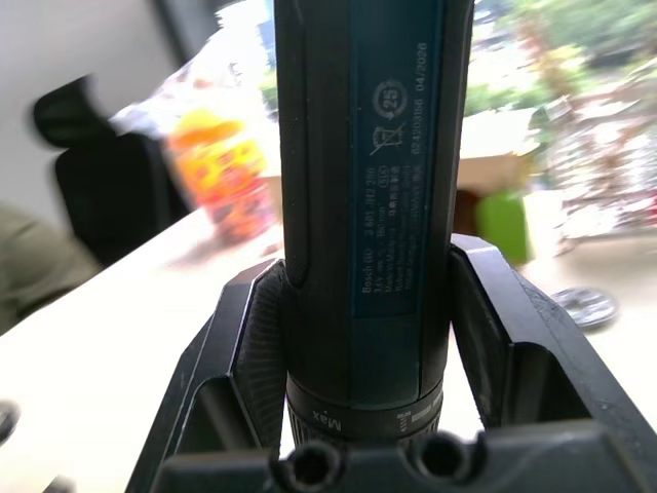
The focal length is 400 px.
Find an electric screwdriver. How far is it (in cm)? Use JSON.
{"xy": [373, 71], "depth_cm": 6.1}
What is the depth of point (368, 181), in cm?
6.6
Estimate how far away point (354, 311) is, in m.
0.07
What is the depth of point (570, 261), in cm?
32.1
